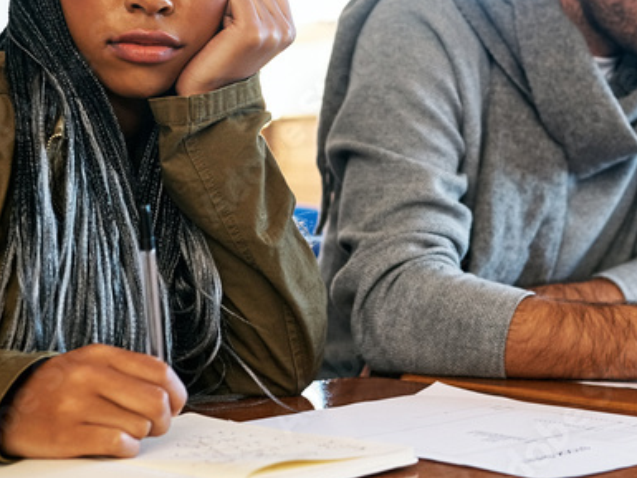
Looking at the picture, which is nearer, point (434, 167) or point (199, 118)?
point (199, 118)

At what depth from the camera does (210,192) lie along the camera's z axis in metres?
1.30

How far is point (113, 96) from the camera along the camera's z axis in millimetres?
1314

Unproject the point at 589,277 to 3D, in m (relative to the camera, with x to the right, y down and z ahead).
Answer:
(0.35, 0.05, 1.80)

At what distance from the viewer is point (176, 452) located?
0.95m

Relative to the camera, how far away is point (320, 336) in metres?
1.36

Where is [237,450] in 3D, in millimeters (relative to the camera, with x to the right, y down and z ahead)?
(-52, 139, 953)

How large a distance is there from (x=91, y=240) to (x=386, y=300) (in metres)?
0.36

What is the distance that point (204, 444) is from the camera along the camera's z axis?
3.23 ft

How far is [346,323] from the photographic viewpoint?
5.37 feet

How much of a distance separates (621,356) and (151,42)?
0.53m

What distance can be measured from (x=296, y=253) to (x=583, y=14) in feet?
2.14

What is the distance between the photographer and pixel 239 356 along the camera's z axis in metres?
1.34

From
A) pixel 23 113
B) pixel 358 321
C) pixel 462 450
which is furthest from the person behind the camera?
pixel 358 321

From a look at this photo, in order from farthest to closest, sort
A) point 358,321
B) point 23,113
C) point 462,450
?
point 358,321, point 23,113, point 462,450

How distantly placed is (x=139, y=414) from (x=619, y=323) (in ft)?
1.95

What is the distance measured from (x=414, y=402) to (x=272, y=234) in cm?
22

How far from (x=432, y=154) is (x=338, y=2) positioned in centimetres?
643

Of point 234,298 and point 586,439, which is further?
point 234,298

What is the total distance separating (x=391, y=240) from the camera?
149 cm

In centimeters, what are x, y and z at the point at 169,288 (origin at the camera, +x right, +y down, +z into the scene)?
(-14, 4, 132)

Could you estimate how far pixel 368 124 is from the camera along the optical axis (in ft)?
5.30
